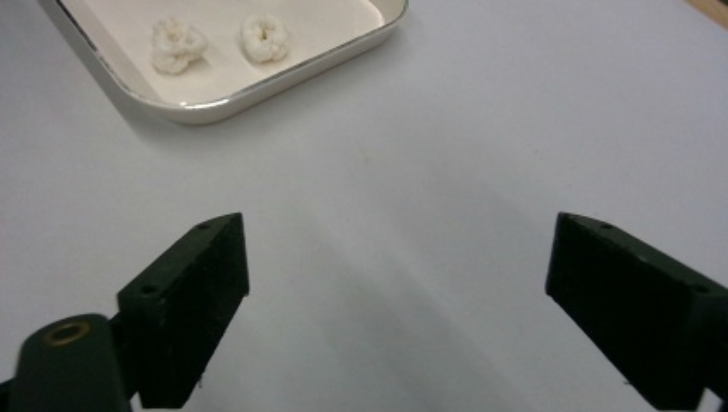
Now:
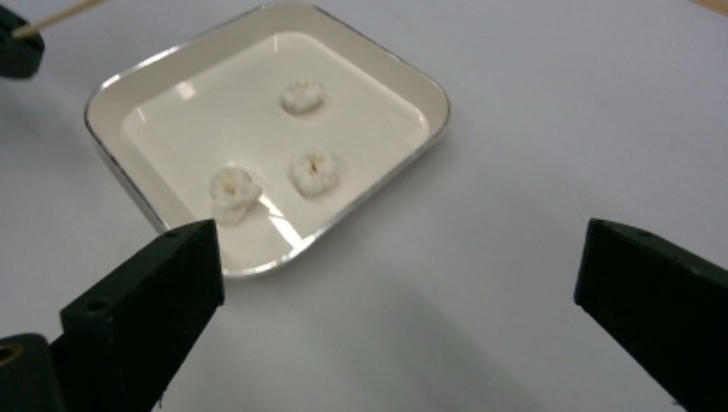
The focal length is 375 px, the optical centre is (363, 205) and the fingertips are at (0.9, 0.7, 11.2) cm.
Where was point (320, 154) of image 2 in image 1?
[273, 22]
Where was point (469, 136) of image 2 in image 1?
[421, 39]
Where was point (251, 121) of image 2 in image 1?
out of view
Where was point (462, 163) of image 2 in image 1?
[410, 61]
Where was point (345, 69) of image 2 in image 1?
out of view
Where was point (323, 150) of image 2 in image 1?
[276, 19]
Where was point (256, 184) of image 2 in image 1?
[202, 37]
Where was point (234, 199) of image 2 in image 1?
[176, 46]
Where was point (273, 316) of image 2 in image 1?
[202, 160]
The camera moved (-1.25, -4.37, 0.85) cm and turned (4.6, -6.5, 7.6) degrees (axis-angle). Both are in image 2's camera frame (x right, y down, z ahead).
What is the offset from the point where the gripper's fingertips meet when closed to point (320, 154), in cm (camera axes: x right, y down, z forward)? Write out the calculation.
Match in image 1: (273, 22)
Lens distortion: small
Without the rotation = (273, 22) rotated by (-4.6, 6.5, -7.6) degrees = (299, 71)
Shift in y = 71 − 154 = -83 px
Pixels from centre = 71 − 205 = -134 px
Depth = (focal length × move down − pixels from centre × move ahead) / shift = (375 × (-4.37) − (-134) × 0.85) / (-83) = (-1638.75 − (-113.9)) / (-83) = -1524.85 / (-83) = 18.4 cm
Right of the camera = (x − centre x) × depth / focal length = (320 − 363) × 18.4 / 375 = -2.1 cm
Down from the camera = (y − centre y) × depth / focal length = (154 − 205) × 18.4 / 375 = -2.5 cm
From the fingertips = (right, down, depth) − fingertips = (-2.1, -2.5, 18.4) − (0.9, 0.7, 11.2) = (-3.0, -3.2, 7.2) cm
If I closed now, would that point be between the fingertips? no
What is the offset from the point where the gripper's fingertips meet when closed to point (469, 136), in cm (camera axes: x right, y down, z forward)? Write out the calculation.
Match in image 1: (421, 39)
Lens distortion: small
Without the rotation = (421, 39) rotated by (-4.6, 6.5, -7.6) degrees = (442, 62)
Shift in y = 62 − 136 = -74 px
Pixels from centre = 62 − 205 = -143 px
Depth = (focal length × move down − pixels from centre × move ahead) / shift = (375 × (-4.37) − (-143) × 0.85) / (-74) = (-1638.75 − (-121.55)) / (-74) = -1517.2 / (-74) = 20.5 cm
Right of the camera = (x − centre x) × depth / focal length = (469 − 363) × 20.5 / 375 = 5.8 cm
Down from the camera = (y − centre y) × depth / focal length = (136 − 205) × 20.5 / 375 = -3.8 cm
From the fingertips = (right, down, depth) − fingertips = (5.8, -3.8, 20.5) − (0.9, 0.7, 11.2) = (4.9, -4.5, 9.3) cm
If I closed now, would that point be between the fingertips? no
